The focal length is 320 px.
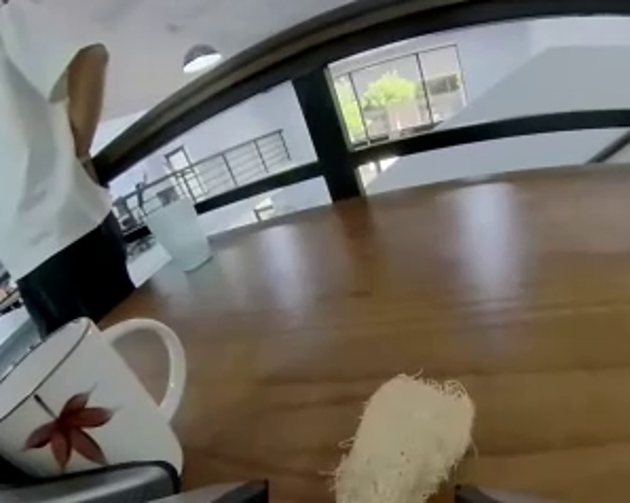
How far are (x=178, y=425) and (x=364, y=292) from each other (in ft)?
0.55

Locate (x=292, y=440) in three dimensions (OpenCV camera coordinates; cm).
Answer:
(-1.4, 9.6, 14.6)

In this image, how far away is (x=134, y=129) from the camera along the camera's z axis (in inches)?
26.61

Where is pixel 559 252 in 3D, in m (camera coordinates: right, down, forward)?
(0.183, -0.007, 0.205)

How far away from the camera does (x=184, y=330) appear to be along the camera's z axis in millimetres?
318

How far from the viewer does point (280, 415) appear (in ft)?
0.54

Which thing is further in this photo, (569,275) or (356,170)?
(356,170)

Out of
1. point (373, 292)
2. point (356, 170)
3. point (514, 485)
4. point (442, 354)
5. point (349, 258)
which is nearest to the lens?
point (514, 485)

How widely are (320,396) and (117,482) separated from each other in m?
0.11

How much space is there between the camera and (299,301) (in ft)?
0.91

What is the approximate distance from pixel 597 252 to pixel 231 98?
23.25 inches

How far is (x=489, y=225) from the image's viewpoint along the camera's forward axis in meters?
0.28

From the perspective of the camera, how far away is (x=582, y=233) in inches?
8.49

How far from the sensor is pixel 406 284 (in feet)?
0.78

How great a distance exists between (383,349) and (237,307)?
0.18 m

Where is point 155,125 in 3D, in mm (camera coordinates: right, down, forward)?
(-329, -268, 648)

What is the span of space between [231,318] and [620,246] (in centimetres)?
34.0

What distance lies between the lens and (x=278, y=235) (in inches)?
18.77

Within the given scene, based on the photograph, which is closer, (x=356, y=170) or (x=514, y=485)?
(x=514, y=485)

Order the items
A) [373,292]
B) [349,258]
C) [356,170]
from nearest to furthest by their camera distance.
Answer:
1. [373,292]
2. [349,258]
3. [356,170]

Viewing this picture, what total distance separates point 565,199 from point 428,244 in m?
0.16

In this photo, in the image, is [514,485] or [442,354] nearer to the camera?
[514,485]

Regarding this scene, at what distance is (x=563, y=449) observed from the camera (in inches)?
3.40
